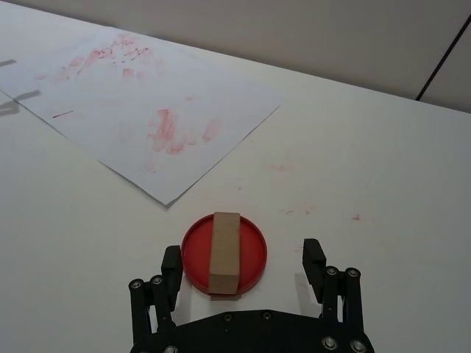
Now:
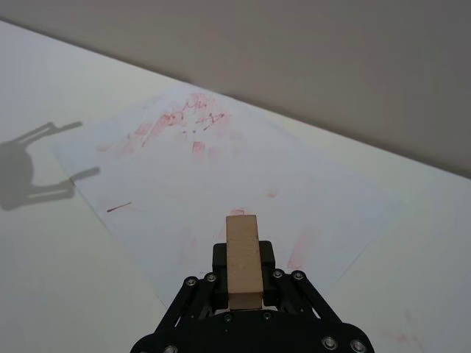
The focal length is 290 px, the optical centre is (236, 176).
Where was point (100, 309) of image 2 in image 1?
[56, 178]
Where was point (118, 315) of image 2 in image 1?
[72, 180]
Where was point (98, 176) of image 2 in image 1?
[39, 96]
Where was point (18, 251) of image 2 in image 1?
out of view
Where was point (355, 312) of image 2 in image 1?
[252, 160]
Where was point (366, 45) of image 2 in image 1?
out of view
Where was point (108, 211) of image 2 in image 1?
[53, 117]
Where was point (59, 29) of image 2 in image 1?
out of view
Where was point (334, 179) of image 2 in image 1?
[238, 86]
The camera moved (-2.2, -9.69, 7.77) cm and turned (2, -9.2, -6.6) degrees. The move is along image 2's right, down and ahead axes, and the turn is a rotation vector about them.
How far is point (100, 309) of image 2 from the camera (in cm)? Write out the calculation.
Match in image 1: (56, 178)
Lens distortion: small
Without the rotation = (56, 178) rotated by (-2, 9.2, 6.6) degrees = (115, 171)
Shift in y = 171 - 309 = -138 px
Pixels from centre = 171 - 176 = -5 px
Depth = (focal length * move down - pixels from centre * move ahead) / shift = (290 * (-9.69) - (-5) * 7.77) / (-138) = (-2810.1 - (-38.85)) / (-138) = -2771.25 / (-138) = 20.1 cm
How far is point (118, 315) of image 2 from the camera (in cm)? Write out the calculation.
Match in image 1: (72, 180)
Lens distortion: small
Without the rotation = (72, 180) rotated by (-2, 9.2, 6.6) degrees = (129, 175)
Shift in y = 175 - 315 = -140 px
Pixels from centre = 175 - 176 = -1 px
Depth = (focal length * move down - pixels from centre * move ahead) / shift = (290 * (-9.69) - (-1) * 7.77) / (-140) = (-2810.1 - (-7.77)) / (-140) = -2802.33 / (-140) = 20.0 cm
